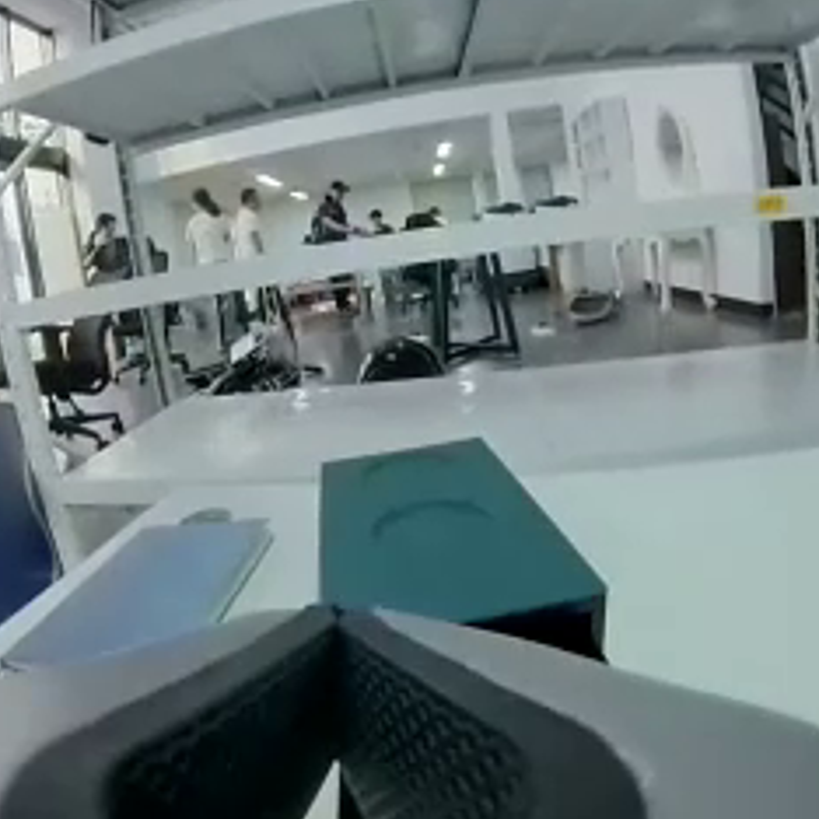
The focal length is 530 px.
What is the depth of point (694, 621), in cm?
27.2
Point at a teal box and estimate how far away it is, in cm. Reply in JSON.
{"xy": [460, 537], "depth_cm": 31.0}
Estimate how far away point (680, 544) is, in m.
0.35
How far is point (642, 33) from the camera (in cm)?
96.9
